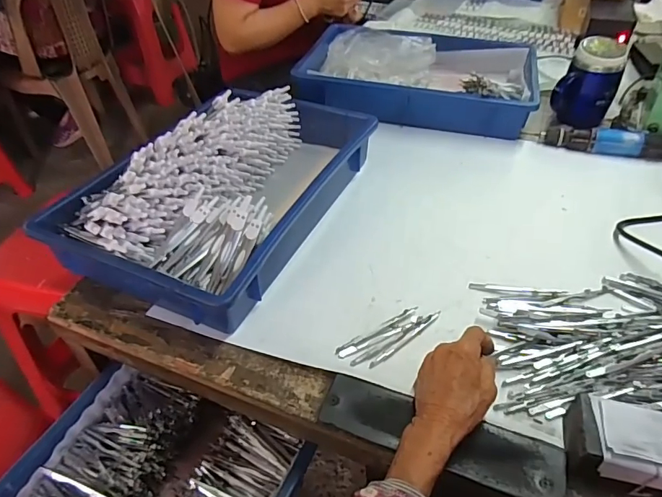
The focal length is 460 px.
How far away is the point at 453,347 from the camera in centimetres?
41.1

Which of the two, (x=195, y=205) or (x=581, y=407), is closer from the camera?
(x=581, y=407)

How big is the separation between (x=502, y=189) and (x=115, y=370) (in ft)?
2.004

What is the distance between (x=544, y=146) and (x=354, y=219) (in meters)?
0.408

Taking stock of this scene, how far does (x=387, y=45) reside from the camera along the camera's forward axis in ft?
2.967

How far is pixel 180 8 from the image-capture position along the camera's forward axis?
1447 mm

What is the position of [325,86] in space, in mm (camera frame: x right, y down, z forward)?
(-9, -299, 862)

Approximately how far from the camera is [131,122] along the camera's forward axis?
2203mm

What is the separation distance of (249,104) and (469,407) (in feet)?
1.715

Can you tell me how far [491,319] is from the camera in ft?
1.684

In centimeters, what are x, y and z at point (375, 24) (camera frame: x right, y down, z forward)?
(12.6, -64.2, 133.5)

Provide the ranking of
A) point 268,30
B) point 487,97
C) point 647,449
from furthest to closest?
1. point 268,30
2. point 487,97
3. point 647,449

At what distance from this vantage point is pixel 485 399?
39.2 centimetres

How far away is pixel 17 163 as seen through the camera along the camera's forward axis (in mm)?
2211

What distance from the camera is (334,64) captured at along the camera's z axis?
960 millimetres

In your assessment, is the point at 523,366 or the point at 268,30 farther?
the point at 268,30

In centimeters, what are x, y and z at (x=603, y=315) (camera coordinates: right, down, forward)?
(30.4, 7.5, 50.9)

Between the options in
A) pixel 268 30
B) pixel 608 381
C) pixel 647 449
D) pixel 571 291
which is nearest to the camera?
pixel 647 449

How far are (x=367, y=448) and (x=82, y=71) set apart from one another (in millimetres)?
1993

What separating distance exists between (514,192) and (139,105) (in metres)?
2.330

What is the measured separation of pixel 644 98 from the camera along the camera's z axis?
950mm

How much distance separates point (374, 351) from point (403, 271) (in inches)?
5.31

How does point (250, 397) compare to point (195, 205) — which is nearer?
point (250, 397)
